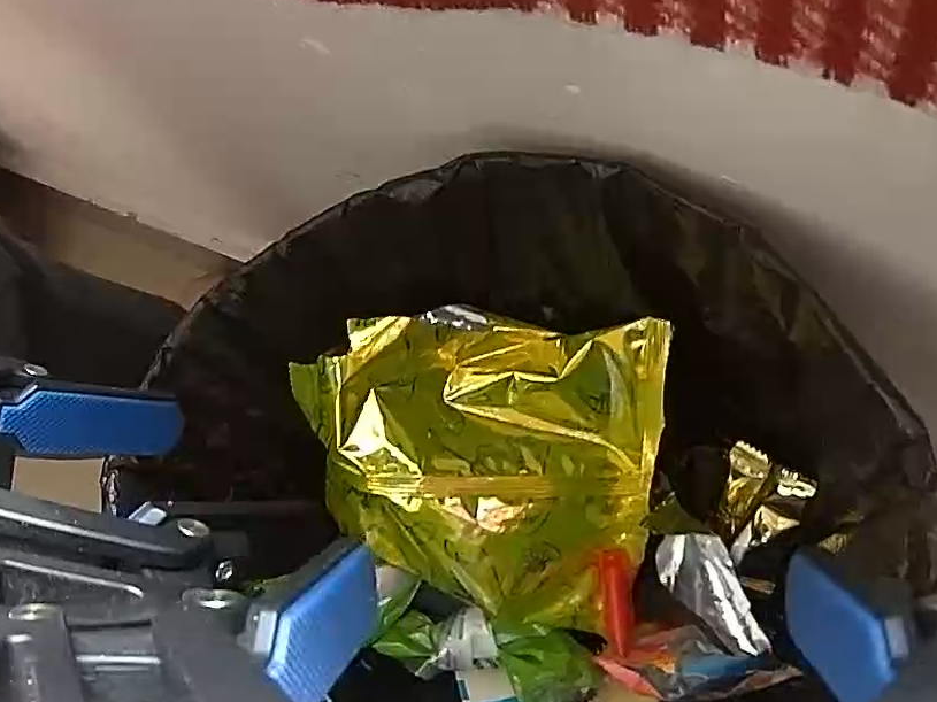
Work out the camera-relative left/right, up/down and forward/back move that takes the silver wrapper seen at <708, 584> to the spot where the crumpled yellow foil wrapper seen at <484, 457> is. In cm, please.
left: 9.2, up: 5.5 and back: 0.9
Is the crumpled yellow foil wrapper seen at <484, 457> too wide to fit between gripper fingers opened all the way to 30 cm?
No
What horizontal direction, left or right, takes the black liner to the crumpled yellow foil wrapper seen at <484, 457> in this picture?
left
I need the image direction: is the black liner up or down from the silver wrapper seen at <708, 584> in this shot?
up
